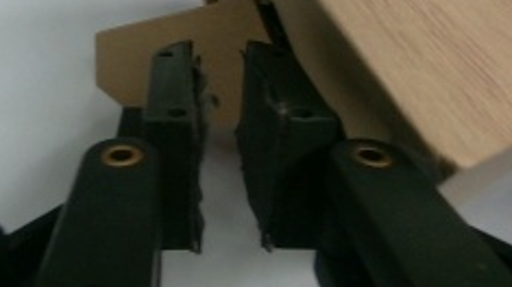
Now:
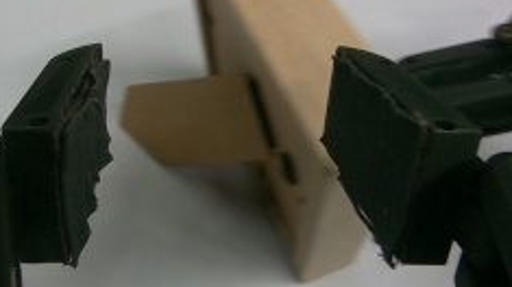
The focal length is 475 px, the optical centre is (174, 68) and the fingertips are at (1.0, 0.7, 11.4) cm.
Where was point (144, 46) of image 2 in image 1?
out of view
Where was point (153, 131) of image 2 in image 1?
[135, 91]
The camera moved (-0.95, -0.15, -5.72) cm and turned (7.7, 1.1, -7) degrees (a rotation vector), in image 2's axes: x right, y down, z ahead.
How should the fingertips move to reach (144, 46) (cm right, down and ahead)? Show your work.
Match in image 1: out of view, so can't triangulate
Depth ≈ 28.3 cm
Right of the camera = (x − centre x) × depth / focal length = (144 − 174) × 28.3 / 475 = -1.8 cm
Down from the camera = (y − centre y) × depth / focal length = (46 − 68) × 28.3 / 475 = -1.3 cm
Offset = (right, down, depth) − fingertips = (-1.8, -1.3, 28.3) − (1.0, 0.7, 11.4) = (-2.8, -2.0, 16.9) cm
Would the fingertips close on that exact spot? no
